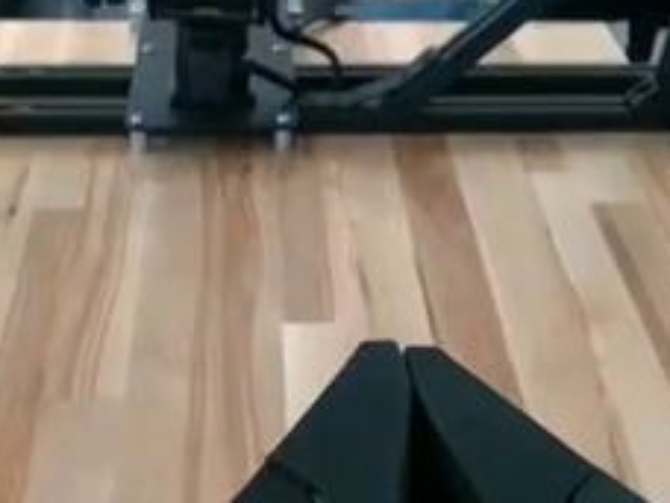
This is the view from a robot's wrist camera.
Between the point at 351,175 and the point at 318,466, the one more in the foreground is the point at 318,466.
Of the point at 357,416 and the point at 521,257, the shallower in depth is the point at 357,416.
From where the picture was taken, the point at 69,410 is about 532 millimetres away.
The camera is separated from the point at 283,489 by 71 millimetres.
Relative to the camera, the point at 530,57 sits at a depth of 856 millimetres.
